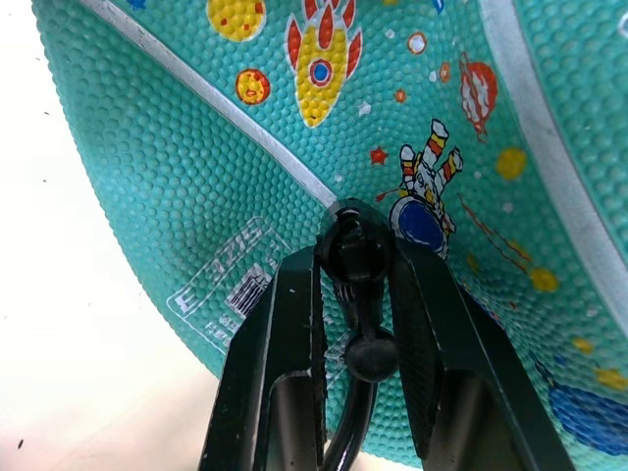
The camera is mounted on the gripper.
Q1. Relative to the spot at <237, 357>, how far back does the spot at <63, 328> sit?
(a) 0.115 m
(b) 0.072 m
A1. b

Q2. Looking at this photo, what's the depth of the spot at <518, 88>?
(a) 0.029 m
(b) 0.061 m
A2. b

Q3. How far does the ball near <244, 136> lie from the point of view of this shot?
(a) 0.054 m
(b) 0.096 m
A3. b

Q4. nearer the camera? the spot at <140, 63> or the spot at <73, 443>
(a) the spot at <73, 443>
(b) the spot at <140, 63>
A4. b

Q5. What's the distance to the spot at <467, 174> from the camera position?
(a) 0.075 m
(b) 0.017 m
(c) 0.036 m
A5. a

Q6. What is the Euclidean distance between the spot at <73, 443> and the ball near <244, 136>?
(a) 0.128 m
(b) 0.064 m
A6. a

